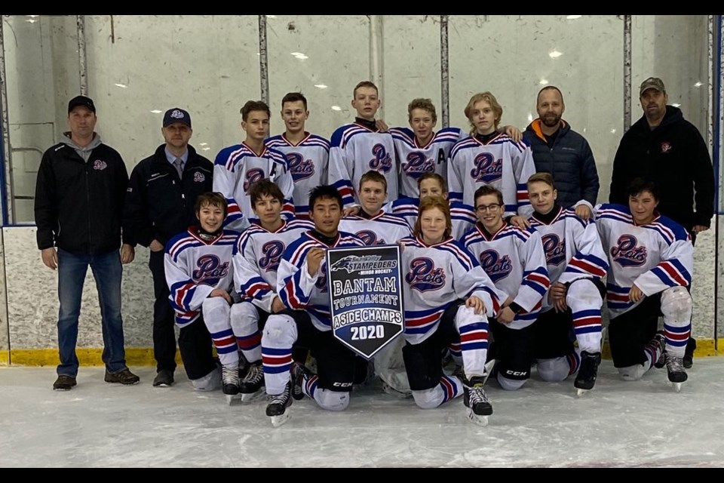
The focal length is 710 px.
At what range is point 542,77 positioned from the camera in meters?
4.70

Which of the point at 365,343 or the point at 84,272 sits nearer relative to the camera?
the point at 365,343

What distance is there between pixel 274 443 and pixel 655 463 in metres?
1.38

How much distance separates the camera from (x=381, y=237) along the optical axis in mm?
3445

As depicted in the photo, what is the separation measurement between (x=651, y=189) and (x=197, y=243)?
91.2 inches

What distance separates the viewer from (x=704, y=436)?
273 centimetres

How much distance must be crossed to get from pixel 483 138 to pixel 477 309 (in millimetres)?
1172

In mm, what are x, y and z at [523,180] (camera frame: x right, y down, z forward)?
(871, -327, 3844)

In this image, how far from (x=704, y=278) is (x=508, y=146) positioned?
153cm

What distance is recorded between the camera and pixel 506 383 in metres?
3.51

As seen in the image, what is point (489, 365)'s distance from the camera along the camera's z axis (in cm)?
315

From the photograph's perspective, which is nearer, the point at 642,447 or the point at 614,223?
the point at 642,447

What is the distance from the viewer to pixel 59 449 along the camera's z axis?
2.75 metres

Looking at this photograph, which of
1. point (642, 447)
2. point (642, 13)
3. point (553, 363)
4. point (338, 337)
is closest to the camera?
point (642, 447)

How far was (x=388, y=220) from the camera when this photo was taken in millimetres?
3459

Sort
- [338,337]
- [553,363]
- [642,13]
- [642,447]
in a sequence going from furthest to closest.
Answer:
[642,13], [553,363], [338,337], [642,447]

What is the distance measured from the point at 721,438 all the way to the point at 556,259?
1.22 metres

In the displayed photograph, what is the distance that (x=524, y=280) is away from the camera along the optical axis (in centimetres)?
349

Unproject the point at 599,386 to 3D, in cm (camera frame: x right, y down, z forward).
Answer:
(119, 72, 358)

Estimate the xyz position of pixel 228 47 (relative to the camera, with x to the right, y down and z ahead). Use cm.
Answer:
(-89, -130, 477)

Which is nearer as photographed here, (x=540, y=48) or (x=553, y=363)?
(x=553, y=363)

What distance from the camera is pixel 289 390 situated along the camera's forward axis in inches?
122

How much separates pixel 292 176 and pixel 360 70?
115 cm
